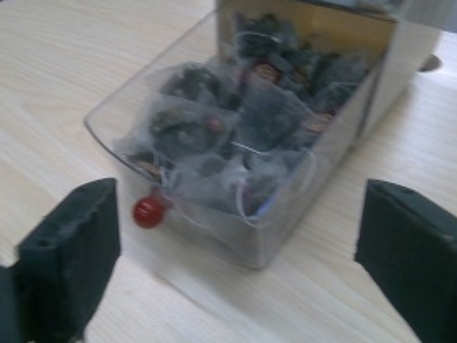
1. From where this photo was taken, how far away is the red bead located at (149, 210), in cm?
18.9 cm
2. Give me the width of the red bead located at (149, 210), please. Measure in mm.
16 mm
